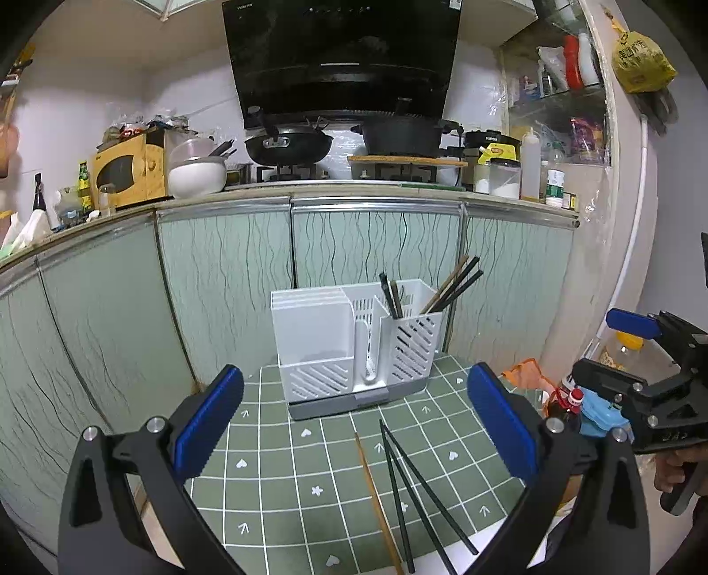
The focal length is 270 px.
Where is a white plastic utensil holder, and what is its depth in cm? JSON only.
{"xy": [340, 342], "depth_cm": 37.1}
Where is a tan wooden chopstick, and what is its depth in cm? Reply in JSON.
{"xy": [362, 458], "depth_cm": 32.3}
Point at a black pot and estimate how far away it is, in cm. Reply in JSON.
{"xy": [392, 134], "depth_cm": 78.8}
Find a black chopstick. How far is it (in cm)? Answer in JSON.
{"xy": [448, 518], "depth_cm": 22.9}
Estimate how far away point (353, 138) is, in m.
1.095
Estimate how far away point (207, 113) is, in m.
1.007
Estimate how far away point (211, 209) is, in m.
0.655
